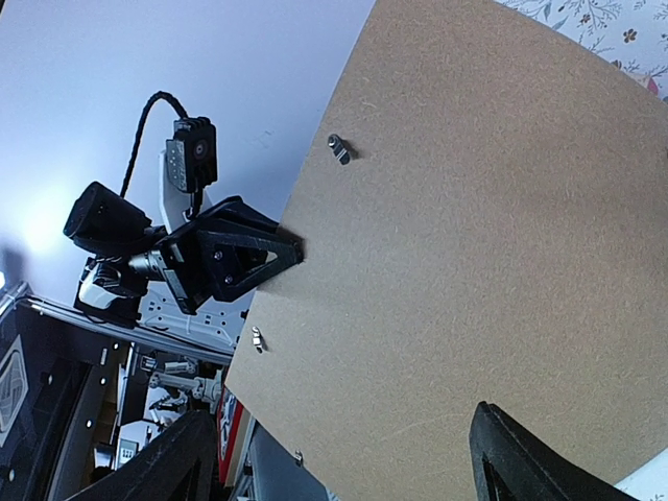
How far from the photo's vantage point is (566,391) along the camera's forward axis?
12.8 cm

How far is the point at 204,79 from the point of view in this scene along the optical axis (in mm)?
637

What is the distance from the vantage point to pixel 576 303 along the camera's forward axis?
132 millimetres

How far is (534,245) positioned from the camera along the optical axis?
0.147m

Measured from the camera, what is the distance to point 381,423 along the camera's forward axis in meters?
0.214

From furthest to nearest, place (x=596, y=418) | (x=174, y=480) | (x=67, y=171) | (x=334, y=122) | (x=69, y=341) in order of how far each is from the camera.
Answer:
(x=69, y=341), (x=67, y=171), (x=334, y=122), (x=596, y=418), (x=174, y=480)

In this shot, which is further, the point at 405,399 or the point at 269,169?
the point at 269,169

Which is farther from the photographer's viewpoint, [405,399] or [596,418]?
[405,399]

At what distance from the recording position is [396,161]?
0.197 meters

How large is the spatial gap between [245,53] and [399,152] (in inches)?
23.66

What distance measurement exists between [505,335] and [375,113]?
14.5cm

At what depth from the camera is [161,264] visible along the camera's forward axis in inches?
9.69

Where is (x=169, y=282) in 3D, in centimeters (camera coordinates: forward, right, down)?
(25.1, -12.7, 2.6)

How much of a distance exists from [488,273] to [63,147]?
0.837 m

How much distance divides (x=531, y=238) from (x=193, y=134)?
0.729 ft

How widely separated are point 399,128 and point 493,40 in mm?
74

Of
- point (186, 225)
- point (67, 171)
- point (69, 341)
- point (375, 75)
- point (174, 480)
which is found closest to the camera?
point (174, 480)

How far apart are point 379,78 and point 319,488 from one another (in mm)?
581

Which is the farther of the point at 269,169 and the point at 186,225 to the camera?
the point at 269,169

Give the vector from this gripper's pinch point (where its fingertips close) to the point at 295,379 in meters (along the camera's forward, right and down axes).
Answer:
(0.171, -0.033, 0.050)

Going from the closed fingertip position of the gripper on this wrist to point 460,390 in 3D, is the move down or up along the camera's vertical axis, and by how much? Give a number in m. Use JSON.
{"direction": "down", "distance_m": 0.027}

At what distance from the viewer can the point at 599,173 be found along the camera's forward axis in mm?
127

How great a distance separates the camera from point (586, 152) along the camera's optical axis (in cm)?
13.0

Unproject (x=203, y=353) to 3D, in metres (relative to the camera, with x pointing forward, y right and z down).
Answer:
(0.874, -0.354, 0.279)

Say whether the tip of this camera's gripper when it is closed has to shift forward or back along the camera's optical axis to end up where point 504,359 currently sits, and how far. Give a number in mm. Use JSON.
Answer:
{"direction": "forward", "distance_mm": 67}

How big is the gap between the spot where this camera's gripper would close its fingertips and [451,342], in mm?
108

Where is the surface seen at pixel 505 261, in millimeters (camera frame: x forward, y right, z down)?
(157, 81, 6)
